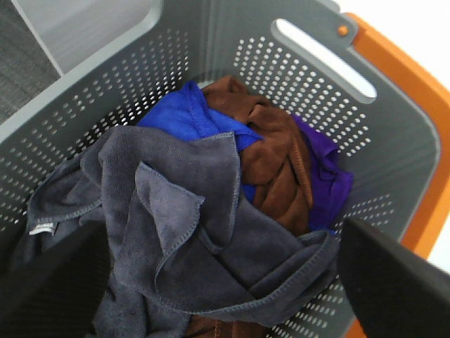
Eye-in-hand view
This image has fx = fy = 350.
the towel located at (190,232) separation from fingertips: 0.139 m
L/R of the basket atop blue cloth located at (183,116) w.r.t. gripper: Left
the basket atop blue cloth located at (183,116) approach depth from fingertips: 0.245 m
